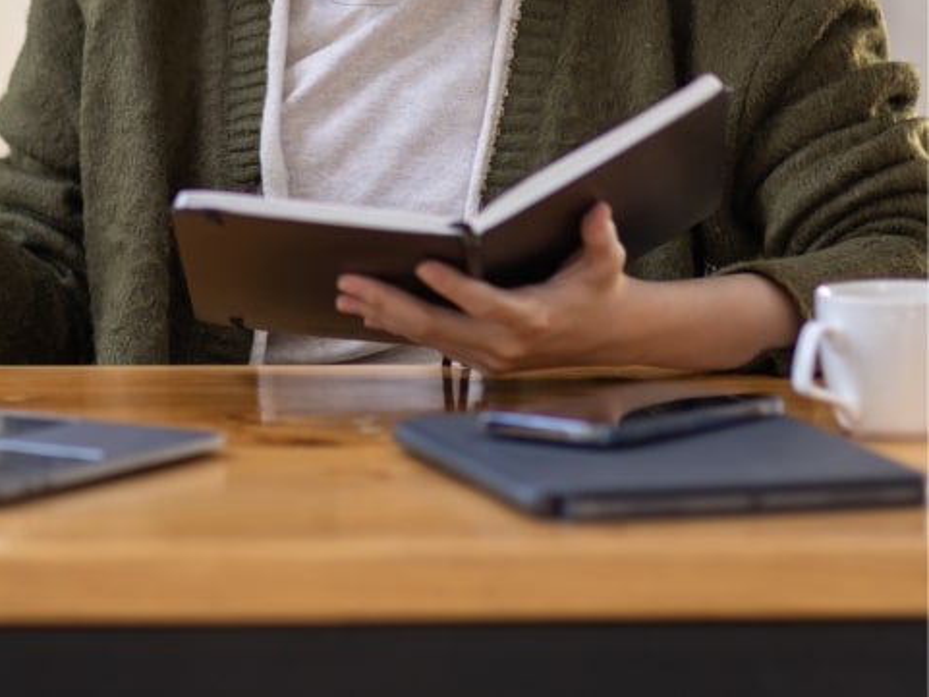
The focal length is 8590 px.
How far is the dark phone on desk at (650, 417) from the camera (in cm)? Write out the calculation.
Edges: (488, 434), (783, 413)
Actual size ≈ 15.1 cm
Size in the image = √((783 − 488)² + (434 − 413)²) = 296 px
Depth = focal length × actual size / size in the image = 8590 × 15.1 / 296 = 438.2 cm
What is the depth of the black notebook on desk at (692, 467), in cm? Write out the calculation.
Edges: (433, 467), (915, 470)
Actual size ≈ 24.1 cm
Size in the image = √((915 − 433)² + (470 − 467)²) = 482 px
Depth = focal length × actual size / size in the image = 8590 × 24.1 / 482 = 429.5 cm
